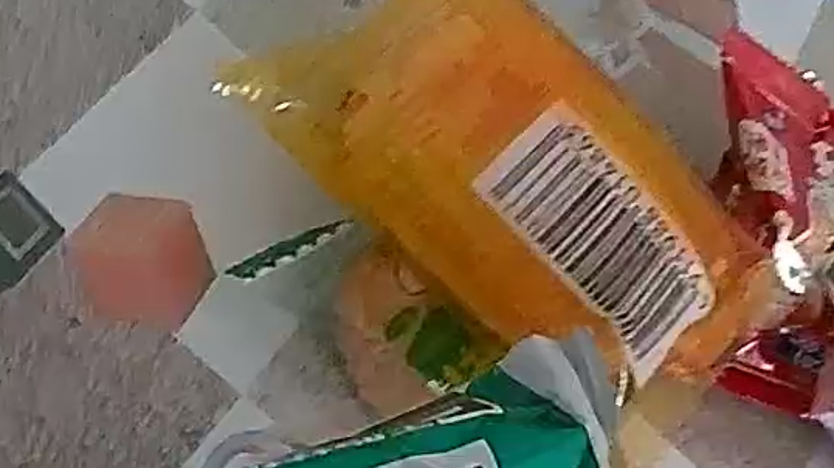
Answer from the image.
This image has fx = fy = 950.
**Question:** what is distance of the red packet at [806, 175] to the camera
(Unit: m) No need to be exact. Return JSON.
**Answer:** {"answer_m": 0.21}

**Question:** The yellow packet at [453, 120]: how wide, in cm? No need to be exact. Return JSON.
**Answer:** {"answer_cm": 5}

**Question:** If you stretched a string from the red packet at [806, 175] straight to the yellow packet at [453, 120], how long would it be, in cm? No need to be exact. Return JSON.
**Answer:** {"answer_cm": 11}

